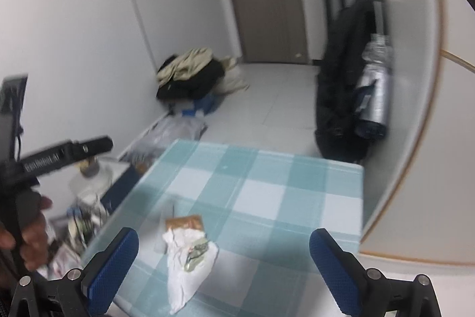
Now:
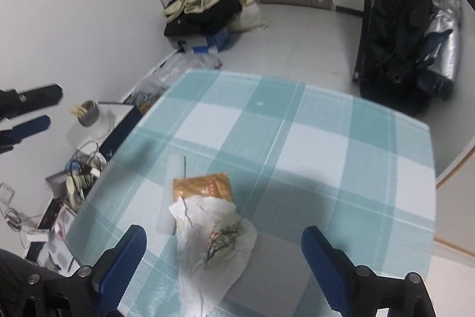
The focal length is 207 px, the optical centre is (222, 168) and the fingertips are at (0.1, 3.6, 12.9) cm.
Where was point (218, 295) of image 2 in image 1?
[193, 289]
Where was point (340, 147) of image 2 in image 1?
[279, 193]
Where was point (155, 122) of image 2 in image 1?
[152, 180]
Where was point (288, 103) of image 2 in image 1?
[245, 165]
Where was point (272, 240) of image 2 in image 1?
[228, 254]
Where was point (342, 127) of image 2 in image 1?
[282, 179]
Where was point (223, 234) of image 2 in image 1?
[196, 250]
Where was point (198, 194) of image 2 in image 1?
[181, 227]
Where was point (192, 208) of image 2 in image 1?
[177, 235]
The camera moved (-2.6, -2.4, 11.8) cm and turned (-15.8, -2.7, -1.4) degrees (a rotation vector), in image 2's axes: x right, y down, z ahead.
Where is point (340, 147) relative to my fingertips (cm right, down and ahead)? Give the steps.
Match in image 1: (279, 193)
Lens distortion: too large to triangulate
Depth ≈ 20.8 cm
Right of the camera ≈ 13.5 cm
Down from the camera ≈ -2.4 cm
Offset = (right, down, depth) - fingertips = (13.5, -2.4, 20.8) - (0.1, 3.6, 12.9) = (13.4, -6.0, 7.9) cm
Would the fingertips close on that exact spot? no
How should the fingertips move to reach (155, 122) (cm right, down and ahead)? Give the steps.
Match in image 1: (152, 180)
Lens distortion: small
Corrected for the turn = (152, 180) rotated by (15.8, 2.7, 1.4) degrees = (162, 121)
Disparity in x = 162 - 155 = 7 px, too small to triangulate
Depth ≈ 29.9 cm
Right of the camera ≈ -10.3 cm
Down from the camera ≈ -7.1 cm
Offset = (right, down, depth) - fingertips = (-10.3, -7.1, 29.9) - (0.1, 3.6, 12.9) = (-10.4, -10.7, 17.0) cm
Would the fingertips close on that exact spot? no
